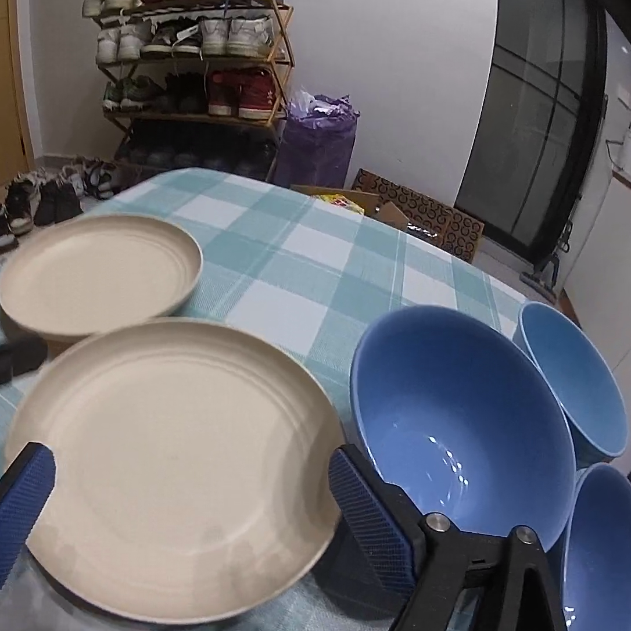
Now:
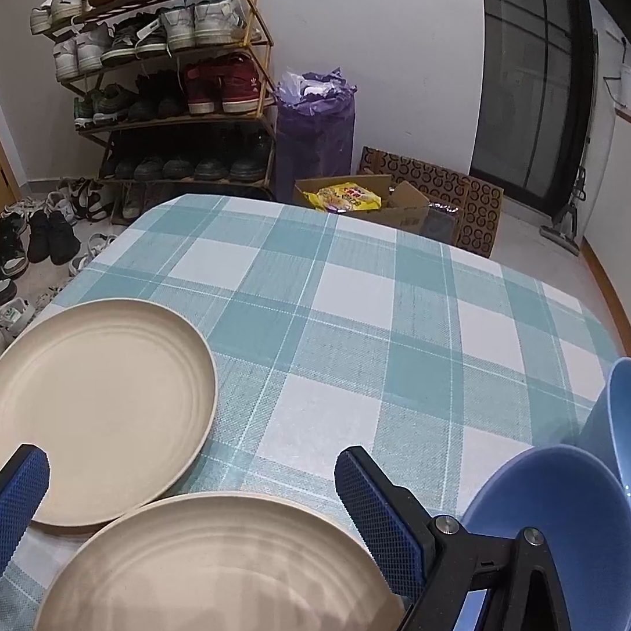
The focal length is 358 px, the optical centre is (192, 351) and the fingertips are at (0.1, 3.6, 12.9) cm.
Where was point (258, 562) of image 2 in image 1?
[219, 386]
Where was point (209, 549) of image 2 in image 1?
[182, 371]
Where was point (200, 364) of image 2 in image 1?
[189, 258]
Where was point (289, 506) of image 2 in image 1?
[249, 335]
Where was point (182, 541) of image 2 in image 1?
[161, 361]
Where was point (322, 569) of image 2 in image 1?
[274, 395]
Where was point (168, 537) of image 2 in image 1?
[150, 356]
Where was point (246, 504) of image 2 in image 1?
[217, 331]
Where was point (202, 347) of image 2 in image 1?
[193, 246]
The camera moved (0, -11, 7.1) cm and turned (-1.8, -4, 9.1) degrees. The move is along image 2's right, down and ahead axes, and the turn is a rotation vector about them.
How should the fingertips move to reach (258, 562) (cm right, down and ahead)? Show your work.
Same point in image 1: (219, 386)
Lens distortion: too large to triangulate
Depth by eye ≈ 17.6 cm
Right of the camera ≈ 3.7 cm
Down from the camera ≈ 12.0 cm
Offset = (right, down, depth) - fingertips = (3.7, 12.0, 17.6) - (0.1, 3.6, 12.9) = (3.6, 8.4, 4.7) cm
Would closing now pinch that exact spot? no
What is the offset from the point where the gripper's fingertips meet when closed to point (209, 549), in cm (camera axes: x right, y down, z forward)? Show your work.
Same point in image 1: (182, 371)
Lens distortion: too large to triangulate
Depth by eye ≈ 18.5 cm
Right of the camera ≈ 1.0 cm
Down from the camera ≈ 11.6 cm
Offset = (right, down, depth) - fingertips = (1.0, 11.6, 18.5) - (0.1, 3.6, 12.9) = (0.9, 8.0, 5.6) cm
Would closing now pinch that exact spot? no
